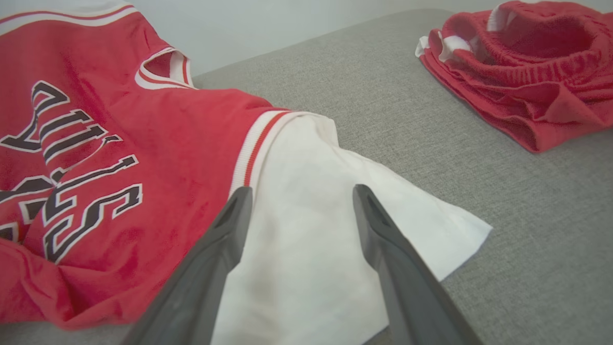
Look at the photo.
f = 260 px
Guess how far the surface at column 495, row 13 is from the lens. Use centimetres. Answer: Seen from the camera, the surface at column 495, row 13 lies at a depth of 17.9 cm.
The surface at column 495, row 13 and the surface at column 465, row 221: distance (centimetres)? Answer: In the real scene, the surface at column 495, row 13 and the surface at column 465, row 221 are separated by 16.4 cm, point to point.
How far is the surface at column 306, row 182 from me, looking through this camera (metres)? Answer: From where the picture was taken, the surface at column 306, row 182 is about 0.142 m away.
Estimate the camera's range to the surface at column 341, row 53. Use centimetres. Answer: The depth of the surface at column 341, row 53 is 28.0 cm.
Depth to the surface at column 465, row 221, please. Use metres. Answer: The depth of the surface at column 465, row 221 is 0.117 m.
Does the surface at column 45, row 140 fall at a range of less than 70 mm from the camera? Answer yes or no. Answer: no
